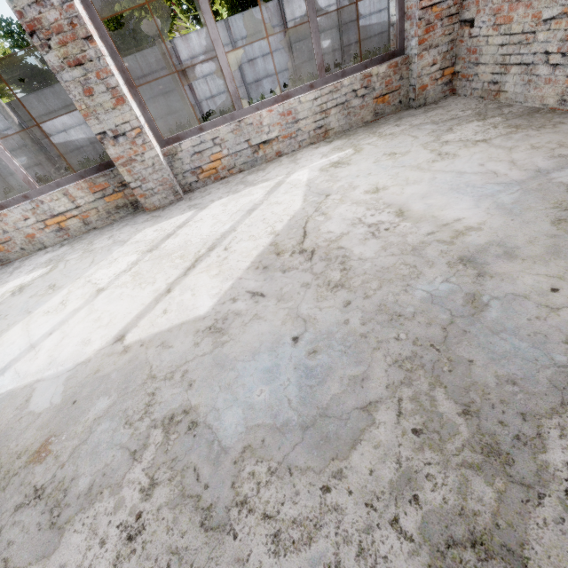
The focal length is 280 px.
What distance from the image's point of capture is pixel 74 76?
130 inches

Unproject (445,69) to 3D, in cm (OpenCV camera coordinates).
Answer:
(241, -318, 422)

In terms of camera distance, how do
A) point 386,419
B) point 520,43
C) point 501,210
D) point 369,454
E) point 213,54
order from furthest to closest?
point 213,54 > point 520,43 > point 501,210 > point 386,419 > point 369,454

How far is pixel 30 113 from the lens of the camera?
14.5 m

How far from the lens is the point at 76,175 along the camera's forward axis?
4.15 metres

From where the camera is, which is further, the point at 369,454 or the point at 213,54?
the point at 213,54

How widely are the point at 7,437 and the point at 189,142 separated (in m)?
3.86

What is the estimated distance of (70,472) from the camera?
5.39 feet

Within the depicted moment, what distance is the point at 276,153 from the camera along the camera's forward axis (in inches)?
179

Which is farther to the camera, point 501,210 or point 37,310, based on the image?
point 37,310

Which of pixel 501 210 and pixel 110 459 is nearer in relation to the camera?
pixel 110 459

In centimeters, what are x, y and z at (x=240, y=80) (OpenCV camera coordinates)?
(-245, -1136, 1584)

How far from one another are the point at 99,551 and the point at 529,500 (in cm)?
184

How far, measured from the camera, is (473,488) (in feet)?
3.67

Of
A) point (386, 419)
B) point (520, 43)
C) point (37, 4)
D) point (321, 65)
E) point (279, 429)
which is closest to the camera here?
point (386, 419)

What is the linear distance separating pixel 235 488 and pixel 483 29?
18.1ft

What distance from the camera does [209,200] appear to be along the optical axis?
4113mm

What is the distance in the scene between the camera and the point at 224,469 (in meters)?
1.43

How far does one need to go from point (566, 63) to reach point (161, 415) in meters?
4.94

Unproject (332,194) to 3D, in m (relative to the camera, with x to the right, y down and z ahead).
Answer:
(0.54, -1.00, 3.19)

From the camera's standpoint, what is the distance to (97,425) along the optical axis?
183 centimetres

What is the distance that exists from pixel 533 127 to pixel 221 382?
4.02 m

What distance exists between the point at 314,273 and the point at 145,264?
2.03 m
